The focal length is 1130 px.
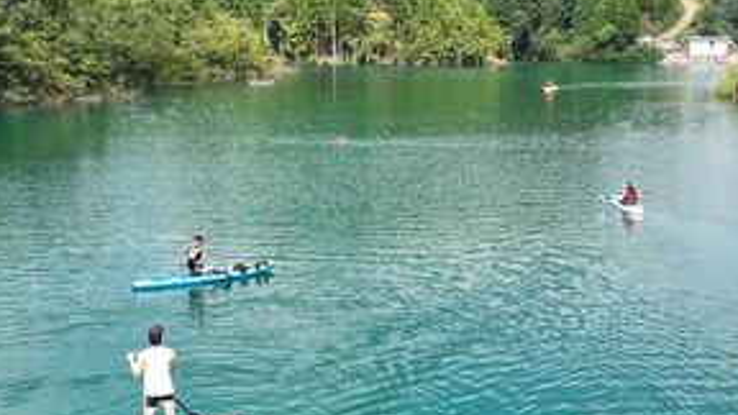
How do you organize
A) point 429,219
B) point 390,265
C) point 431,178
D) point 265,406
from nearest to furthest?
1. point 265,406
2. point 390,265
3. point 429,219
4. point 431,178

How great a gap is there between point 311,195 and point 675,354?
30809 millimetres

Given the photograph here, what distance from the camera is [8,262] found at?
42.9 meters

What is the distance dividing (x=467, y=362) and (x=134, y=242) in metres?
21.1

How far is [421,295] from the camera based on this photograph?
122 feet

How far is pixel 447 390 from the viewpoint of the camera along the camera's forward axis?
27986mm

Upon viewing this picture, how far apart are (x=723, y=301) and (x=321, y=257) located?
15176 mm

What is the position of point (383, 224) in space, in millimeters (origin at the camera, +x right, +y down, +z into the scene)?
(652, 761, 50655)

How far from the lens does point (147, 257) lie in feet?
145

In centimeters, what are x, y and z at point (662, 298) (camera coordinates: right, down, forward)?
(984, 304, 3731)

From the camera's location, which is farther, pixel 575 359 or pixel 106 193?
pixel 106 193

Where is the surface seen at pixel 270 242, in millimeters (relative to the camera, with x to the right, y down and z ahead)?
(-4036, 1450, 46963)

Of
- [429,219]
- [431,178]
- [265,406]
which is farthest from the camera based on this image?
[431,178]

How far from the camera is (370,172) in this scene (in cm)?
6819

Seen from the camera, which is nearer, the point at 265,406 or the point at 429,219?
the point at 265,406

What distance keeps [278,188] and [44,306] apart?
87.7 feet

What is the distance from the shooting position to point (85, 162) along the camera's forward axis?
7267cm

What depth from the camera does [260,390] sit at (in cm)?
2796

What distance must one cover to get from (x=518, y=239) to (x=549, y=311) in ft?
39.2

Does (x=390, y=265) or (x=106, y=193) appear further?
(x=106, y=193)

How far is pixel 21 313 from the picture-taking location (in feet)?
116

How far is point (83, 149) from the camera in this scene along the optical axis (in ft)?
260

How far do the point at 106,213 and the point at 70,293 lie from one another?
16.3 m
